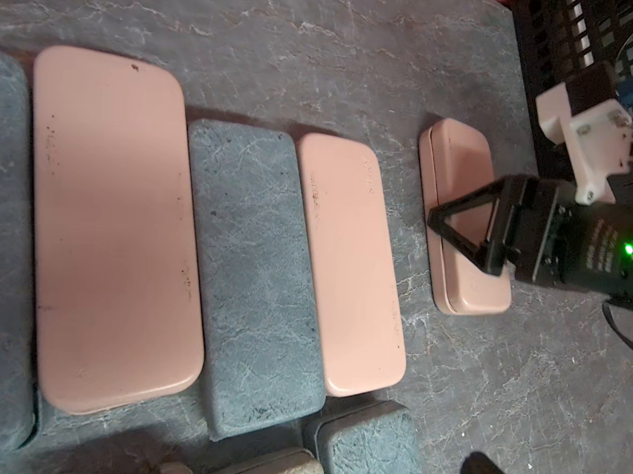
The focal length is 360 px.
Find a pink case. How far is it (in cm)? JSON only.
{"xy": [115, 229], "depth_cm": 17.1}
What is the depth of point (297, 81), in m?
0.285
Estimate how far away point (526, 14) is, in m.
0.479
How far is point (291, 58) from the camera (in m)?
0.287
